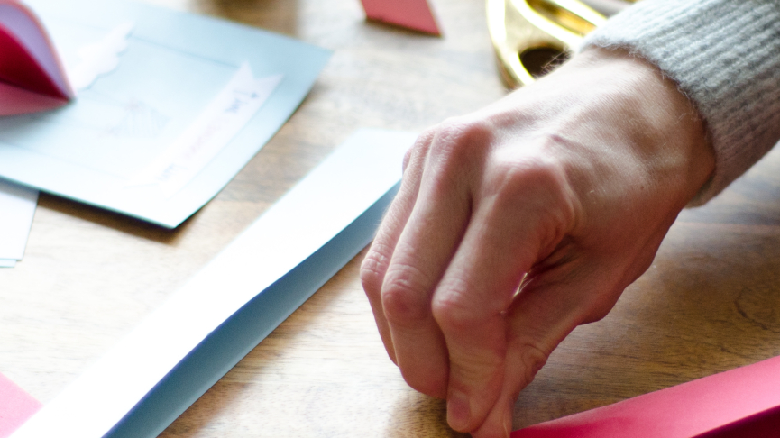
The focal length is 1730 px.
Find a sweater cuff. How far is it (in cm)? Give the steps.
Pixel: (717, 68)
Opposite edges: (655, 1), (779, 139)
Size in pixels = √((779 - 655)² + (139 - 1)²) = 186 px
Actual size ≈ 6.0 cm
Distance from the camera = focal length · actual size / size in pixels = 1730 · 6.0 / 186 = 55.8 cm
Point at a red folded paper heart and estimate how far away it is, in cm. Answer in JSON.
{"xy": [8, 66], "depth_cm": 62.0}
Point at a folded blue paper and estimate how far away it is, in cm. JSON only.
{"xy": [195, 337], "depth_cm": 52.5}
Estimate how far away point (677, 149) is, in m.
0.547
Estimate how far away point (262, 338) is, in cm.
53.9
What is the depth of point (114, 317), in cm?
54.6
